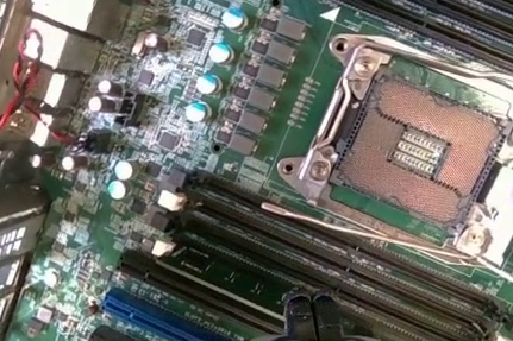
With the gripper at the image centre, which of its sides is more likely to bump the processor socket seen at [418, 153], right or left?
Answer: right
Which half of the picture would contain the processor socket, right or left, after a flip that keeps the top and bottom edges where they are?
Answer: left
